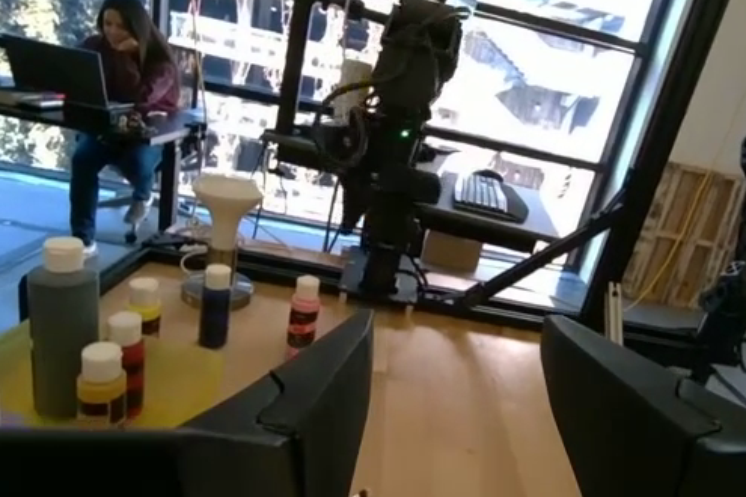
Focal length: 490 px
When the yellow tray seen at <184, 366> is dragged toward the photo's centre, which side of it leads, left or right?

right

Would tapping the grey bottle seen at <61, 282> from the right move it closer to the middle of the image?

no

